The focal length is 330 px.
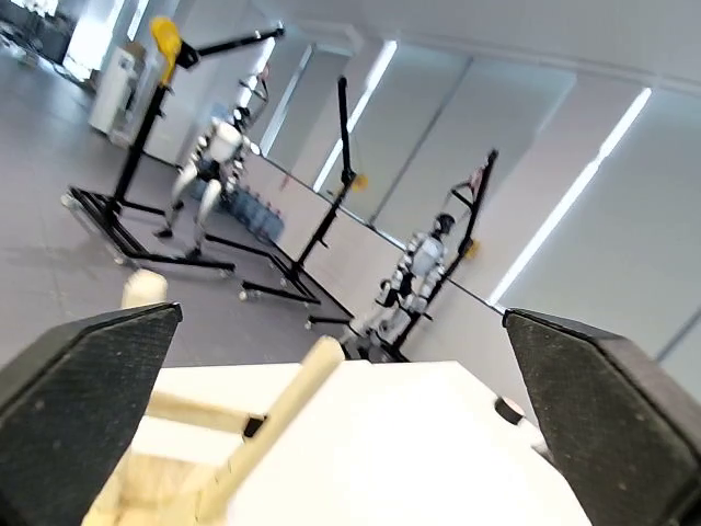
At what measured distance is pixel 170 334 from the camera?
96mm

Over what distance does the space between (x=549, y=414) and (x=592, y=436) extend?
14mm

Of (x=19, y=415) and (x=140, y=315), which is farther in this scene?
(x=140, y=315)

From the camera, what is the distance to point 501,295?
2580 mm

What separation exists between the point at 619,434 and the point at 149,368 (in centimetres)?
10.2

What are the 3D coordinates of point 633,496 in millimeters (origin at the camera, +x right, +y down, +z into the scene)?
(47, 35, 54)

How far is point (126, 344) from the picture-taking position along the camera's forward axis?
0.075 metres

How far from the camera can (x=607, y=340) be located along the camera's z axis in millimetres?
65

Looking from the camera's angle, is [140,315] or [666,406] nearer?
[666,406]

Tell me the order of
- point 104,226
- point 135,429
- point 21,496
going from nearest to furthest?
point 21,496 < point 135,429 < point 104,226

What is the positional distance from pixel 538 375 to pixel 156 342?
0.097 meters

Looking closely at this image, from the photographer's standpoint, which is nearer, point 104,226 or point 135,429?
point 135,429

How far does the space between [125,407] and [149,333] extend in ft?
0.058

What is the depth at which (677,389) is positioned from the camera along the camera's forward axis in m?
0.054

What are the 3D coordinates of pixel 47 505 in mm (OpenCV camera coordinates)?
(-48, 35, 51)

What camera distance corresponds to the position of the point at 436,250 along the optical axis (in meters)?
2.116

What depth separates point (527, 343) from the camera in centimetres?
8.6

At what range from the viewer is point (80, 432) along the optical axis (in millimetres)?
60

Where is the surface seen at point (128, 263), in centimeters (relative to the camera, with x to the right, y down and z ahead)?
(-142.2, -15.3, 214.4)

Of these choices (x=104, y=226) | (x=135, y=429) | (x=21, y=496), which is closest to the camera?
(x=21, y=496)

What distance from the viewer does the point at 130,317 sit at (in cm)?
7.8

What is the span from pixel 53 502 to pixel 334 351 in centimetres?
20.9

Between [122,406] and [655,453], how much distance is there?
0.332 feet
